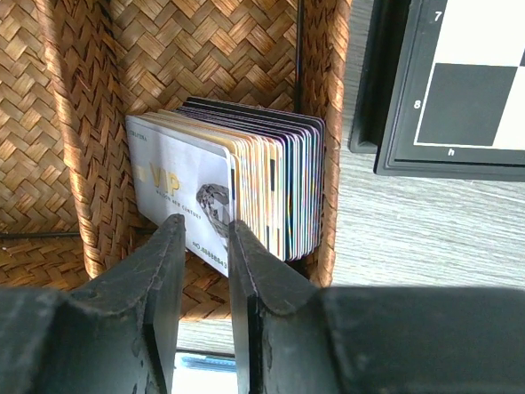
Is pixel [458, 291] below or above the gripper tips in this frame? Below.
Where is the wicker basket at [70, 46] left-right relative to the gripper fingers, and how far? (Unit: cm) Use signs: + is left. 4.6
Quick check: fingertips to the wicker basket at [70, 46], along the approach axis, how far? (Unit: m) 0.038
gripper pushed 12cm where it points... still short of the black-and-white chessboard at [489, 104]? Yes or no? No.
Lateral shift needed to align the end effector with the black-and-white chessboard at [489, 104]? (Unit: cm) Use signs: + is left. -12.4
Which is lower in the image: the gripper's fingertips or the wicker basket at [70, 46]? The gripper's fingertips.
